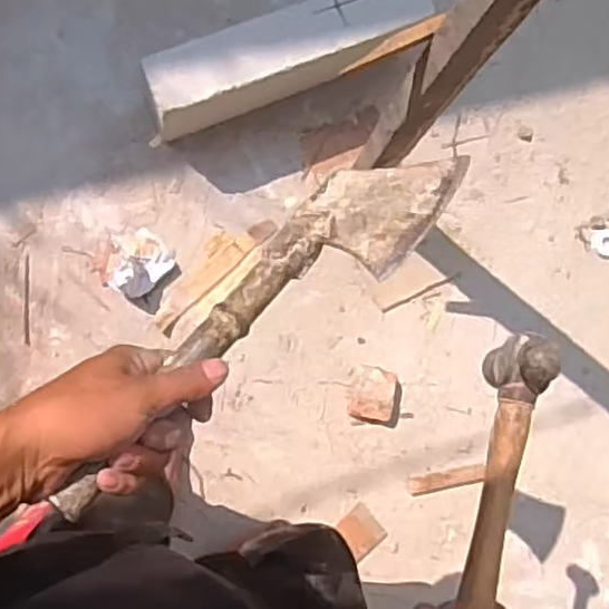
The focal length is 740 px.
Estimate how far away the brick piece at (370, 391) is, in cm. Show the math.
Opposite edges: (373, 366), (373, 423)
Actual size: about 10.5 cm
Apparent size = 423 - 366 = 57 px
Distance = focal length * actual size / apparent size = 740 * 10.5 / 57 = 136.3 cm
